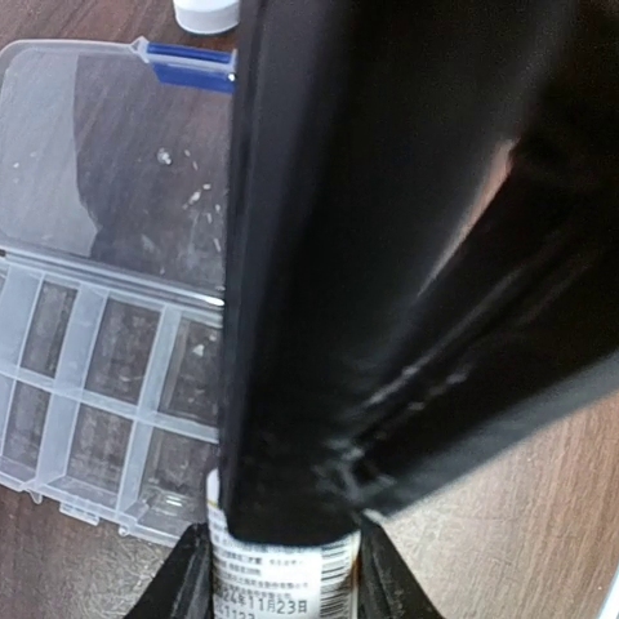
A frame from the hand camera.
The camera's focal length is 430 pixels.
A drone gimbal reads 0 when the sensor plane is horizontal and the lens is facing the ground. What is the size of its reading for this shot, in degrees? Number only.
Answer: 11
